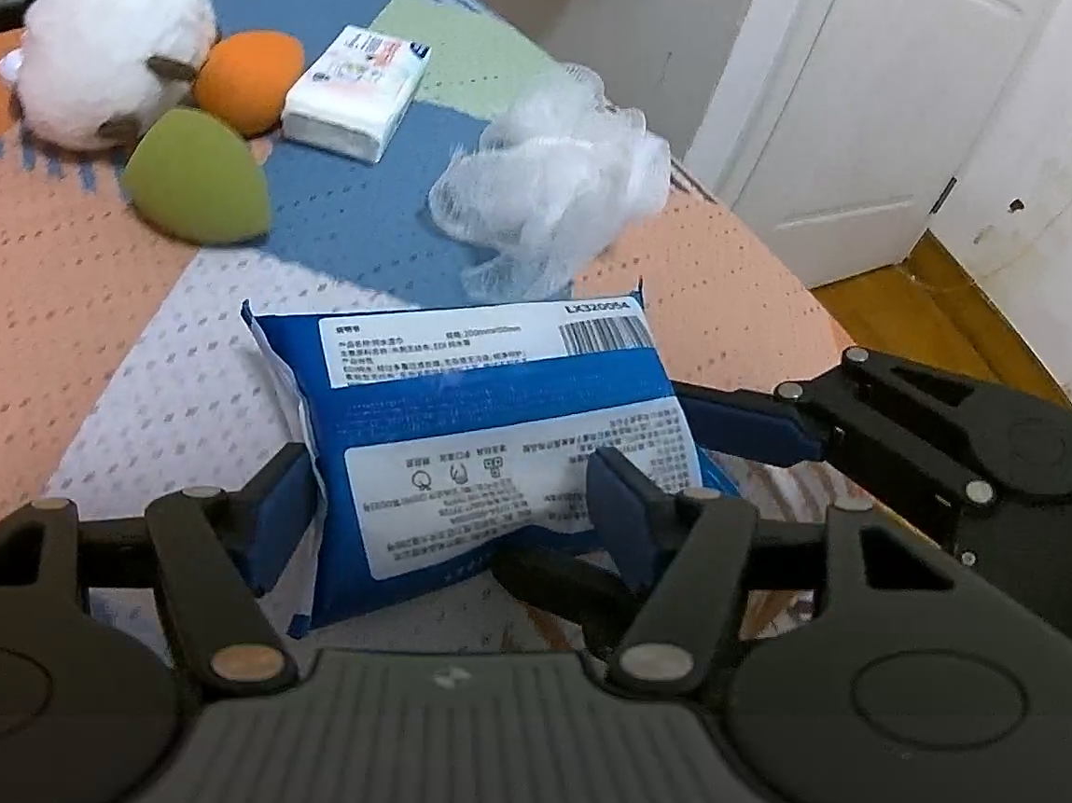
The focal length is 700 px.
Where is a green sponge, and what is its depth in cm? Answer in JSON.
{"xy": [198, 181], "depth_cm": 20.9}
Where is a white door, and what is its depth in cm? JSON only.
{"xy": [897, 4], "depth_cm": 74.5}
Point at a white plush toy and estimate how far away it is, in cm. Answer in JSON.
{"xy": [114, 41], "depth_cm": 20.8}
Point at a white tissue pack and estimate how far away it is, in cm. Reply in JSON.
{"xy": [356, 92], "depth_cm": 26.1}
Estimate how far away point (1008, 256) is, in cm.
119.6
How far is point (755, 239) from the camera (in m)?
0.29
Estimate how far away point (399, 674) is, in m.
0.06
